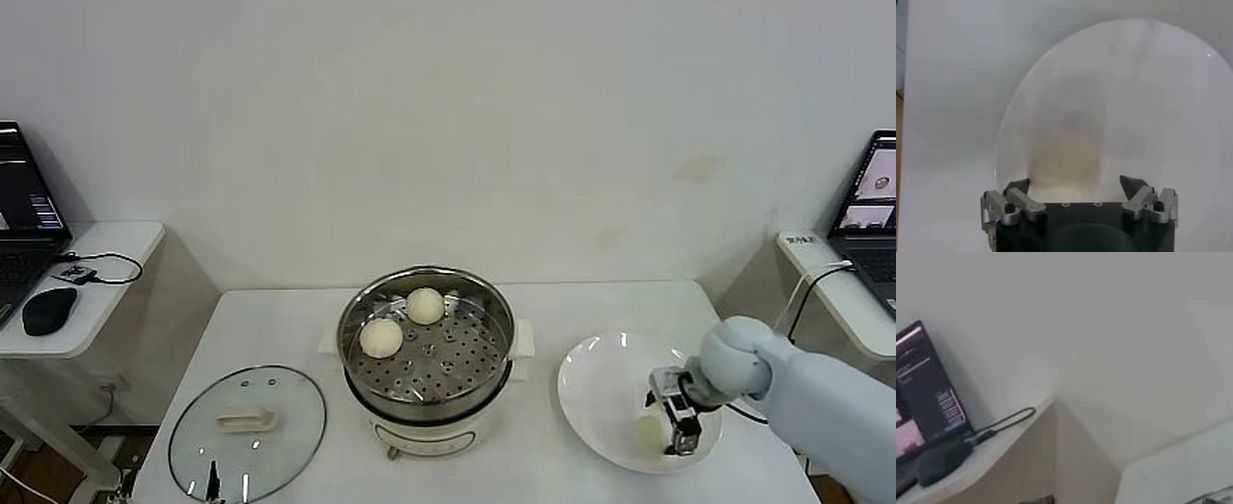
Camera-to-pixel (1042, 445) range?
approx. 83.0 centimetres
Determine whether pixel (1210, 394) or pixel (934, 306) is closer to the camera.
pixel (1210, 394)
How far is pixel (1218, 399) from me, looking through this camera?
approx. 69.1 centimetres
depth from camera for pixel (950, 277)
approx. 80.0 centimetres
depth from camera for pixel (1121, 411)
approx. 75.7 centimetres
